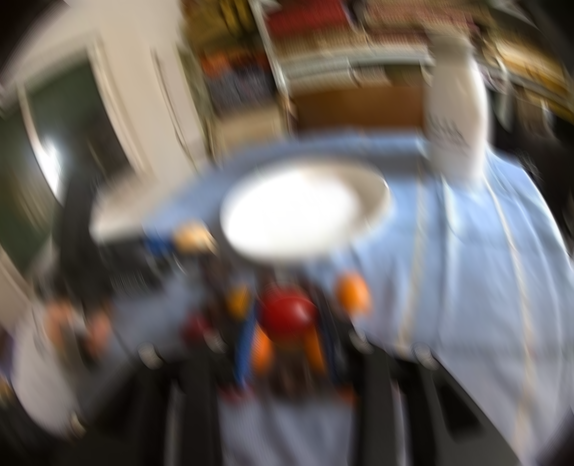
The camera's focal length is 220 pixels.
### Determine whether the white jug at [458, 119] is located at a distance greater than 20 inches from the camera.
no

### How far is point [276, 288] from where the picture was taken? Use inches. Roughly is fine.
9

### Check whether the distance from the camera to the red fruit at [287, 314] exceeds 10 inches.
no

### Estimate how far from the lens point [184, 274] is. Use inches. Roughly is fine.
13

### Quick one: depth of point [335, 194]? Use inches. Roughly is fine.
15

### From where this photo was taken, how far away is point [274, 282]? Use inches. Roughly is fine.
9

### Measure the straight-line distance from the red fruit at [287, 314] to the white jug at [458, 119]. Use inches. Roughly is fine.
16

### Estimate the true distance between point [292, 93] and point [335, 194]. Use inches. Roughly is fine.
42

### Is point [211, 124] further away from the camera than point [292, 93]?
yes

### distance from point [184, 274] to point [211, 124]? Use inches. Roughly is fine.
57

